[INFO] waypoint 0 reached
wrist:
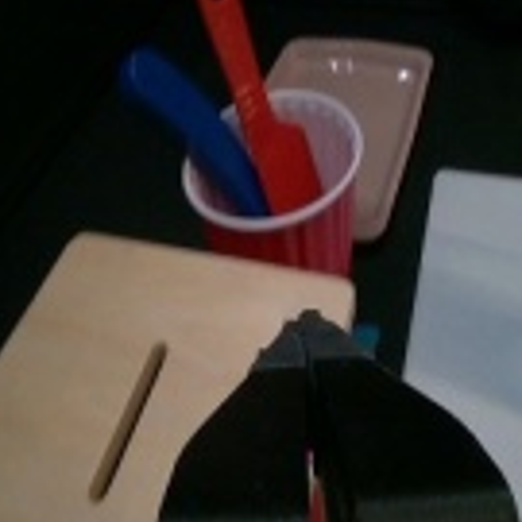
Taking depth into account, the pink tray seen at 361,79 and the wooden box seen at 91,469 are 0.413 meters apart.
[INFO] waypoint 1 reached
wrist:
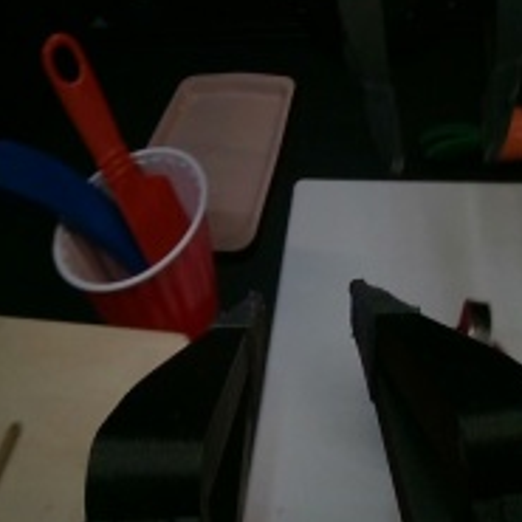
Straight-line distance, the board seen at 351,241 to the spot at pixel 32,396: 0.247 meters.
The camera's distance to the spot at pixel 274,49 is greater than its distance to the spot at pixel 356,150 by 0.135 meters.
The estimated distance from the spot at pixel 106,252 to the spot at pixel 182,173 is 0.064 meters.
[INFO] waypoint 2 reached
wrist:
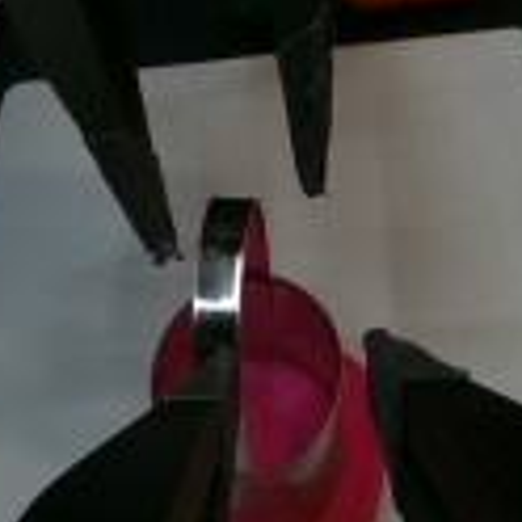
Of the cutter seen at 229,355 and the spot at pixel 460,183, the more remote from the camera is the spot at pixel 460,183.
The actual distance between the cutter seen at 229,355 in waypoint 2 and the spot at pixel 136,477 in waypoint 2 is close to 0.045 meters.
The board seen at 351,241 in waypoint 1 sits 0.370 meters from the camera.
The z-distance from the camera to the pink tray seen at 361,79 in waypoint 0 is 0.560 meters.
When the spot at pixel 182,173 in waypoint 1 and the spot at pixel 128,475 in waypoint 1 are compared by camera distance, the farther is the spot at pixel 182,173 in waypoint 1.
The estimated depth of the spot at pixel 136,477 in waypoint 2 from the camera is 0.089 meters.
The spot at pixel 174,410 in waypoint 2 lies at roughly 0.108 meters from the camera.
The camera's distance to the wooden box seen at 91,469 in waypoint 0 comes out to 0.226 meters.
